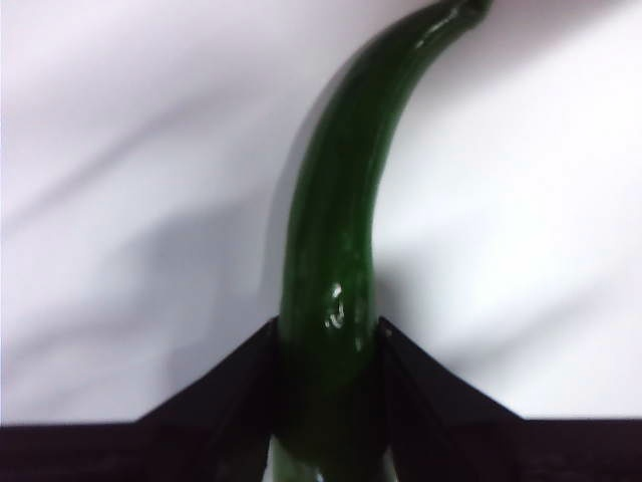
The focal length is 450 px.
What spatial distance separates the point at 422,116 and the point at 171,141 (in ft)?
0.265

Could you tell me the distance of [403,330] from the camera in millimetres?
155

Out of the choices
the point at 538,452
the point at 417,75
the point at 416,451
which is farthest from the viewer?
the point at 417,75

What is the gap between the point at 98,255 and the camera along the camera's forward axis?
0.486ft

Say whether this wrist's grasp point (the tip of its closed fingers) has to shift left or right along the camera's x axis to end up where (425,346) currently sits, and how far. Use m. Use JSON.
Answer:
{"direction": "right", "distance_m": 0.033}

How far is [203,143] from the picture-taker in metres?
0.144

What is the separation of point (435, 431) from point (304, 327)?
0.140 feet

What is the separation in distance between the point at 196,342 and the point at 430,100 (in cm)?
11.1

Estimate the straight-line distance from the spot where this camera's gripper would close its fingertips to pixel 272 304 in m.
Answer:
0.026

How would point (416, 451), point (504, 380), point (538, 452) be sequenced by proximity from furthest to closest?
point (504, 380)
point (416, 451)
point (538, 452)

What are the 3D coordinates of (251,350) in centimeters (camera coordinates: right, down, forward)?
(-1.8, 2.6, 10.7)

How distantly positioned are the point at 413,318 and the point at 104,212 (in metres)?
0.107

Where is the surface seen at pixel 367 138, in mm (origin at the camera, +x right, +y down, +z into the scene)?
(11, -28, 124)

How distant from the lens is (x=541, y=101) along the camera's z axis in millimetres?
151

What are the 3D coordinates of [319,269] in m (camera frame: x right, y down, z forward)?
(-0.002, 0.007, 0.115)

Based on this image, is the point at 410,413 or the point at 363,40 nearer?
the point at 410,413

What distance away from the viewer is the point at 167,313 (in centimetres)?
15.1

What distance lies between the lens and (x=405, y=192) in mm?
151

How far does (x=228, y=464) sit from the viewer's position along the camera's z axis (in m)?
0.085

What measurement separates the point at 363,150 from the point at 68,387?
12.4cm

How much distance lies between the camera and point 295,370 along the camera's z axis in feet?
0.371

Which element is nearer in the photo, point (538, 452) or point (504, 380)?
point (538, 452)

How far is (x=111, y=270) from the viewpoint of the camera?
14.9 cm

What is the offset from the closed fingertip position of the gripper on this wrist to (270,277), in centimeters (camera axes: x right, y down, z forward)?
(-1.9, -1.5, 1.7)

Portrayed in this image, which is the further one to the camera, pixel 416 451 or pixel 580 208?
pixel 580 208

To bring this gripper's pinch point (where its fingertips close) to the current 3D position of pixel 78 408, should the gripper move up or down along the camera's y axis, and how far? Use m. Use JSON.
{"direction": "down", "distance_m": 0.029}

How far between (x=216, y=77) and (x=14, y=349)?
0.362ft
